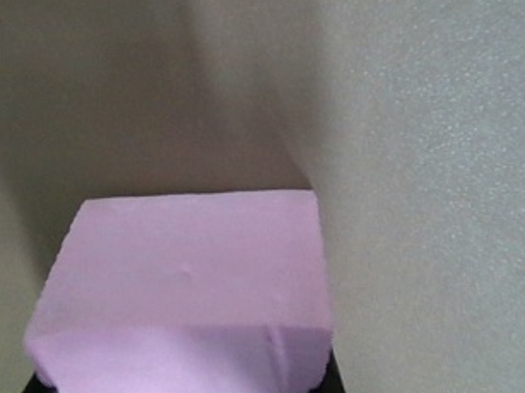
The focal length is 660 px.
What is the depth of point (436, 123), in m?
0.171
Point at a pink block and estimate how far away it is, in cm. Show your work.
Location: (180, 332)
Edges: (36, 364), (324, 364)
Apparent size = 324 - 36 = 288 px
True size ≈ 5.5 cm
Distance = focal length * true size / apparent size = 660 * 5.5 / 288 = 12.6 cm
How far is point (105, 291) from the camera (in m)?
0.133
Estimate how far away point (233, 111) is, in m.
0.173
